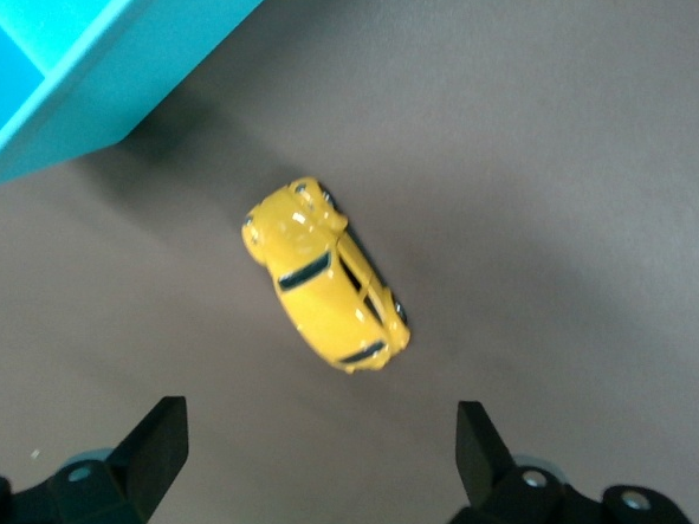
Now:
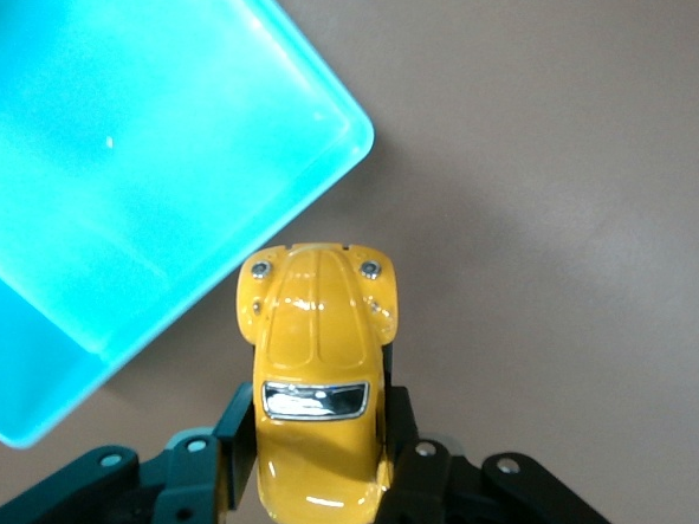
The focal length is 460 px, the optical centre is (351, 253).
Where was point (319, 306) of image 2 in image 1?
moved
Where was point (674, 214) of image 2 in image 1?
out of view
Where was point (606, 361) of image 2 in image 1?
out of view
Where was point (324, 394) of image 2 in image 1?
moved
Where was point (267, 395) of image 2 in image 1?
moved
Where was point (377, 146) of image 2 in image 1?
out of view
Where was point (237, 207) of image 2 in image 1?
out of view
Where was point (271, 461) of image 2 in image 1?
moved
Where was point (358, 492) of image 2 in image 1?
moved
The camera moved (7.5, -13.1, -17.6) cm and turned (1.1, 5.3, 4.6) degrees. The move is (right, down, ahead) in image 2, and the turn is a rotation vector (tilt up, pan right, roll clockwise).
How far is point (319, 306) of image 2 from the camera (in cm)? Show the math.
Same point in image 1: it moved, so can't triangulate
Estimated depth: about 13.4 cm
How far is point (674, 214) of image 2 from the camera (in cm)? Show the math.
Same point in image 1: out of view, so can't triangulate
Estimated depth: about 36.2 cm
